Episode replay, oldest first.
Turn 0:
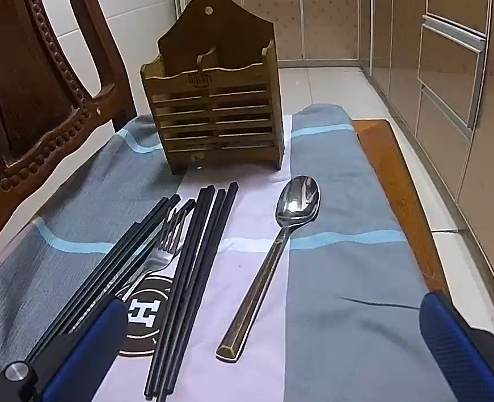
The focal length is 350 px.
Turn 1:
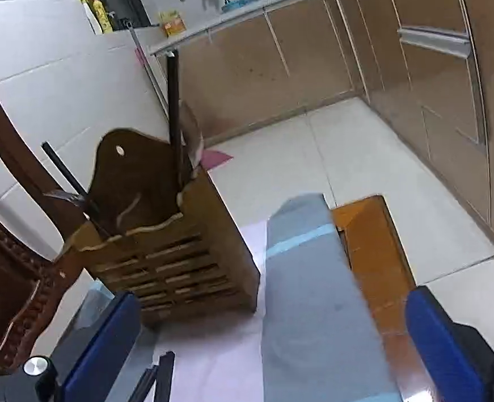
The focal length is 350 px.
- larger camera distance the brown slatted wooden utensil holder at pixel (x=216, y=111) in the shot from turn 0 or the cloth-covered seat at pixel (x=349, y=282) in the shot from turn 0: the brown slatted wooden utensil holder
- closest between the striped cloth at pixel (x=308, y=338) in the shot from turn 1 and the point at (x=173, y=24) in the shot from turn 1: the striped cloth at pixel (x=308, y=338) in the shot from turn 1
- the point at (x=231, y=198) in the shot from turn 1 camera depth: 1589 mm
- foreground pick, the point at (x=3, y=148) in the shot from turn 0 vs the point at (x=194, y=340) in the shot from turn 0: the point at (x=194, y=340) in the shot from turn 0
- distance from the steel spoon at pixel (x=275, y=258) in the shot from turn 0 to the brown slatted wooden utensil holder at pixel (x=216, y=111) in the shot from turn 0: 178 mm
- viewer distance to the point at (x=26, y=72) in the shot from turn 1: 965 mm
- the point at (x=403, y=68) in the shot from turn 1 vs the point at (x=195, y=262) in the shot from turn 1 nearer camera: the point at (x=195, y=262) in the shot from turn 1
